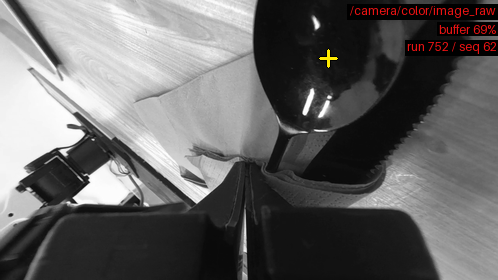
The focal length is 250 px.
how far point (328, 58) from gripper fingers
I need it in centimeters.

The gap is 9.4 centimeters.

